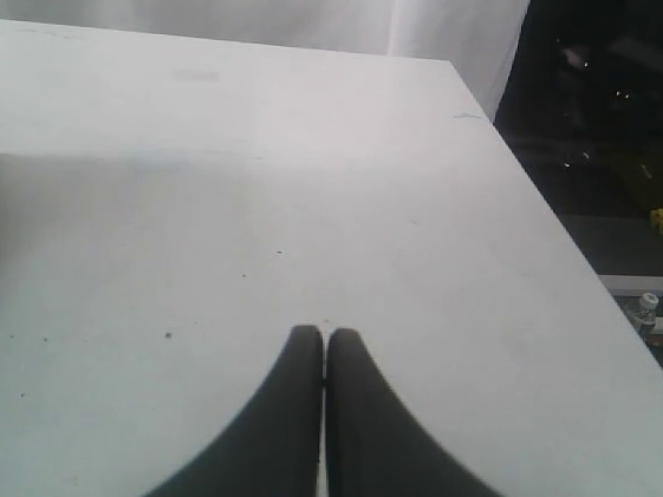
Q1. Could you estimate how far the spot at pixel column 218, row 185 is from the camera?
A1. 46.1 centimeters.

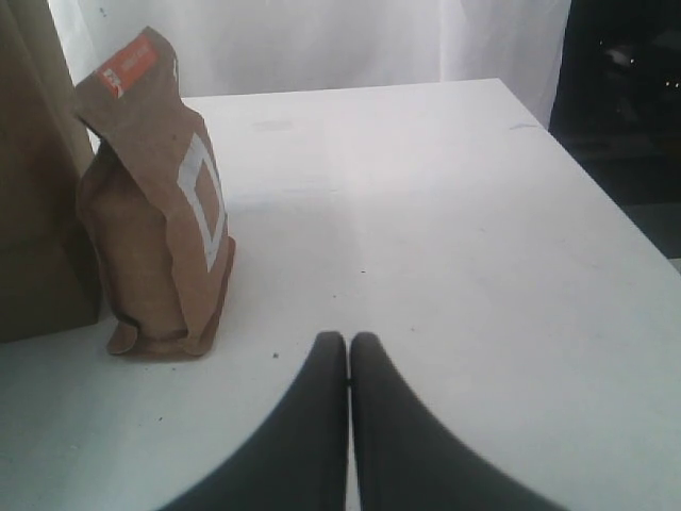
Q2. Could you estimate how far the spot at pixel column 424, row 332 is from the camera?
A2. 35.0 centimeters.

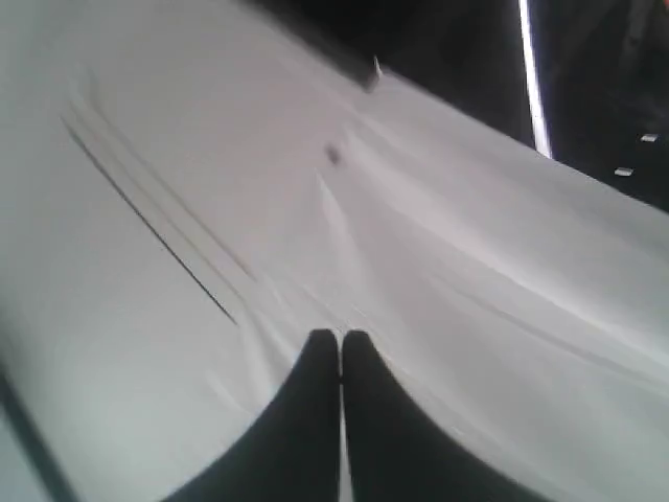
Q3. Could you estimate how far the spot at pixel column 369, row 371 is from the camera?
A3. 9.6 centimeters.

